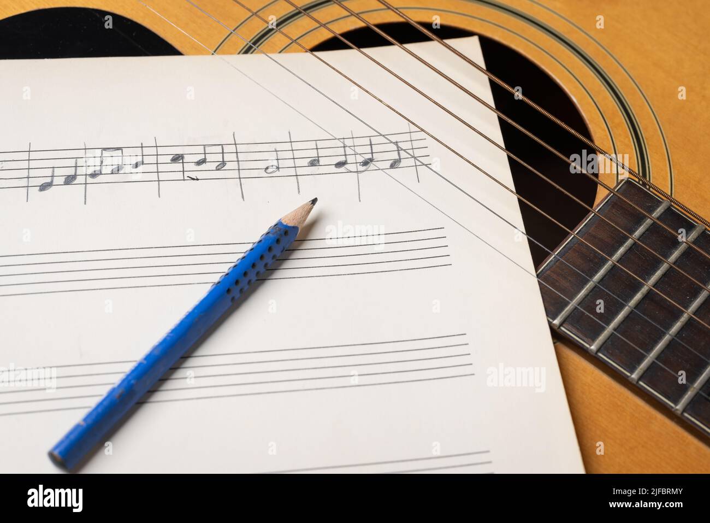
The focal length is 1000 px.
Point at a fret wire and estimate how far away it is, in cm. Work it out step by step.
Position in the image: (645, 291)
Edge pixels: (592, 351), (703, 227)
Span in pixels = √((703 − 592)² + (351 − 227)²) = 166 px
Real span ≈ 5.4 cm
Distance = focal length × real span / span in pixels = 1000 × 5.4 / 166 = 32.5 cm
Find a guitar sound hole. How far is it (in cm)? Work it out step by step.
Position in the image: (517, 140)
Edge pixels: (404, 23), (587, 212)
Span in pixels = √((587 − 404)² + (212 − 23)²) = 263 px
Real span ≈ 9.6 cm
Distance = focal length × real span / span in pixels = 1000 × 9.6 / 263 = 36.5 cm
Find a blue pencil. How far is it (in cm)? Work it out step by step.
Position in the image: (179, 341)
Edge pixels: (57, 463), (315, 198)
Span in pixels = √((315 − 57)² + (463 − 198)²) = 370 px
Real span ≈ 11.3 cm
Distance = focal length × real span / span in pixels = 1000 × 11.3 / 370 = 30.5 cm
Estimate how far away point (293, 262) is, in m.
0.328
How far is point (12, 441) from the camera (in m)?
0.296
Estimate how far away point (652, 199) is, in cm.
34.5
